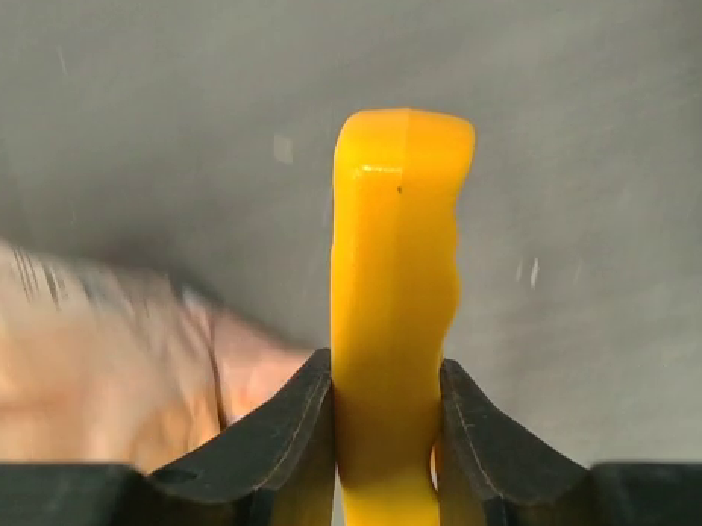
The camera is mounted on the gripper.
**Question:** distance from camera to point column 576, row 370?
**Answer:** Its depth is about 29.2 centimeters.

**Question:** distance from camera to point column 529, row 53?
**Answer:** Its depth is about 29.5 centimeters.

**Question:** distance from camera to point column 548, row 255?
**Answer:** Its depth is about 29.5 centimeters.

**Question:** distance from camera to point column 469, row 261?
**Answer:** Its depth is about 31.2 centimeters.

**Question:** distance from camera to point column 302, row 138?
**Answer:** Its depth is about 34.6 centimeters.

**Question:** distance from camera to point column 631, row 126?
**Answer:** Its depth is about 27.8 centimeters.

